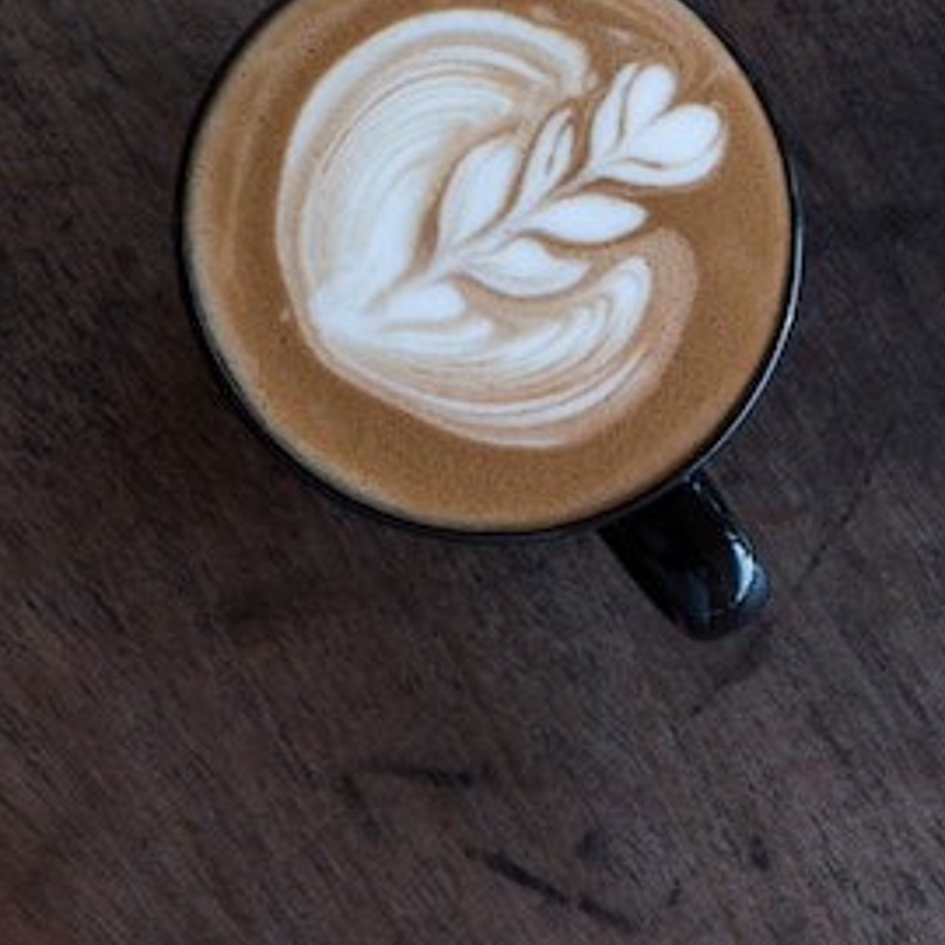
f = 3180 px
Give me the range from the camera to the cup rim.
Approximately 19.1 inches.
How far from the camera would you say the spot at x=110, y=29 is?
Approximately 20.7 inches.
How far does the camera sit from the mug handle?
19.0 inches.
